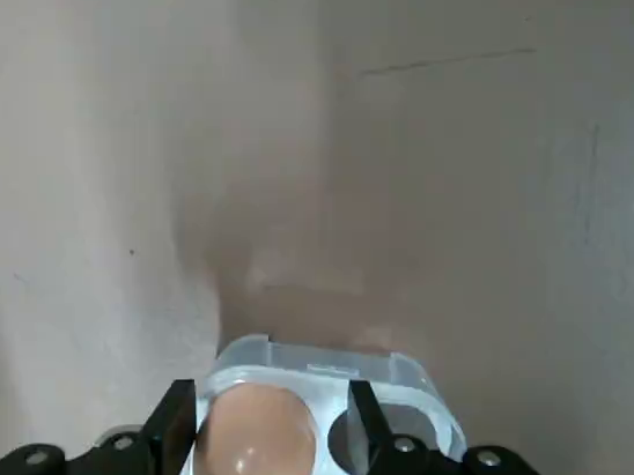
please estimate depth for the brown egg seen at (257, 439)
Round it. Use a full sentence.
The distance between the lens and the brown egg seen at (257, 439) is 13 cm.
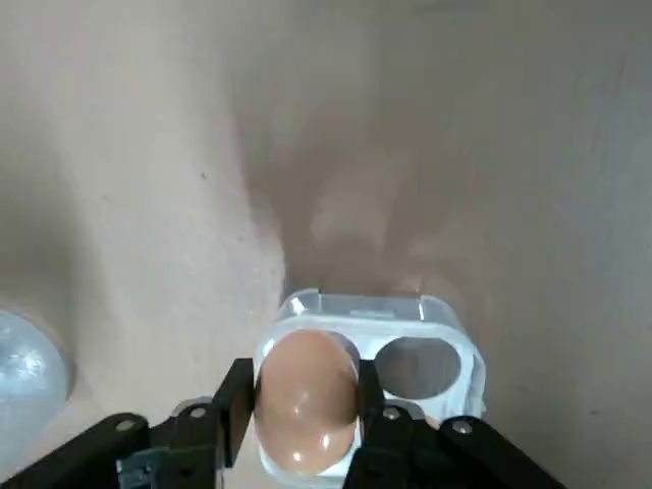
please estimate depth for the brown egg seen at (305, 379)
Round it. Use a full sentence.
The distance between the lens and the brown egg seen at (305, 379) is 14 cm.
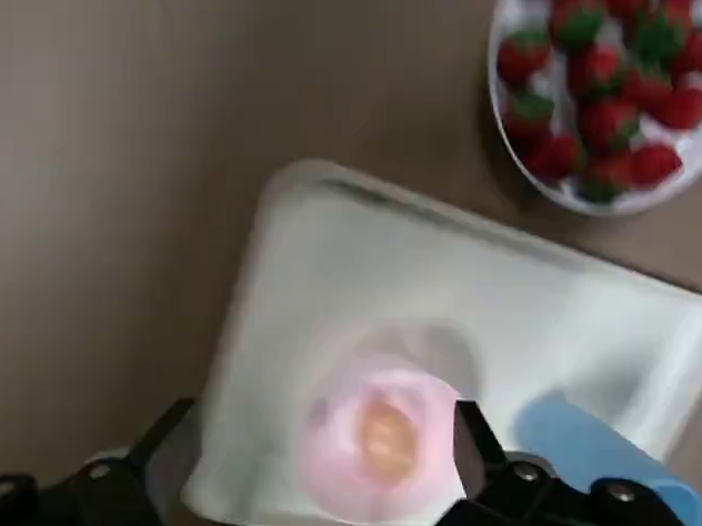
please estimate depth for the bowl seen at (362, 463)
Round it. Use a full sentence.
The distance between the lens and the bowl seen at (362, 463) is 31 cm.
